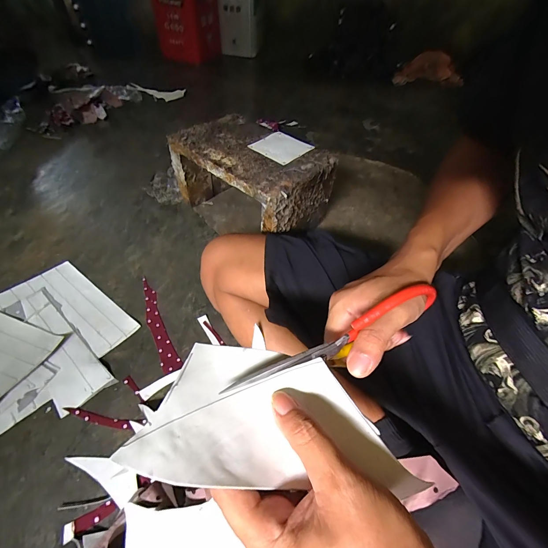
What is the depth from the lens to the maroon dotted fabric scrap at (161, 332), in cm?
51.3
